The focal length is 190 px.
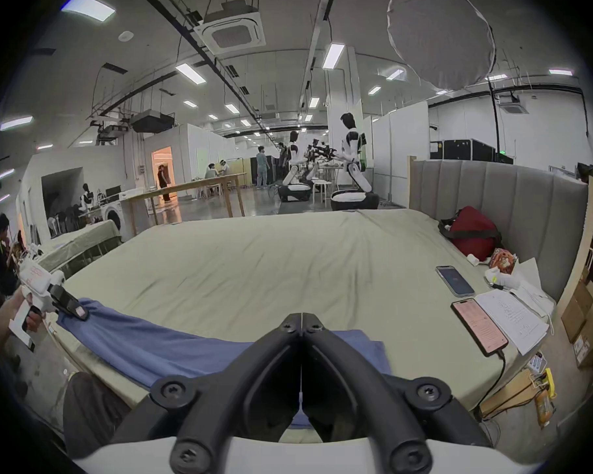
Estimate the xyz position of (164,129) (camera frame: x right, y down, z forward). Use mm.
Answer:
(-5222, -4187, 5269)

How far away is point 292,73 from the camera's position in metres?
5.461

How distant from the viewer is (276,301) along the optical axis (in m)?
0.408

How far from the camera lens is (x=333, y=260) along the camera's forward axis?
1.858 ft

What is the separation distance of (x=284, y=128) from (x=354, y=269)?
330.91 inches

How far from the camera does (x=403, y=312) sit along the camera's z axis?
328 millimetres

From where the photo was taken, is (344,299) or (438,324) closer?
(438,324)

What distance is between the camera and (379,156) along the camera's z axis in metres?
3.364

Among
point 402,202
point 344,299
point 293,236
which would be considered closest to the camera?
point 344,299

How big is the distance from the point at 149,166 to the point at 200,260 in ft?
27.112

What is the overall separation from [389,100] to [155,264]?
34.046 ft

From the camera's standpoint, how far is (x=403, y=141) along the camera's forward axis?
2485 mm

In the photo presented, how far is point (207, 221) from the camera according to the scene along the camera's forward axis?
1.206 metres

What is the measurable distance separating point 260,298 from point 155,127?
8.002m

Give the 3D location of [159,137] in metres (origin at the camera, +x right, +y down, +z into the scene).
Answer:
(-5.524, -3.971, 5.423)

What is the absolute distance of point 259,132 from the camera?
7146 millimetres

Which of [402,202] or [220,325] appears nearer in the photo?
[220,325]
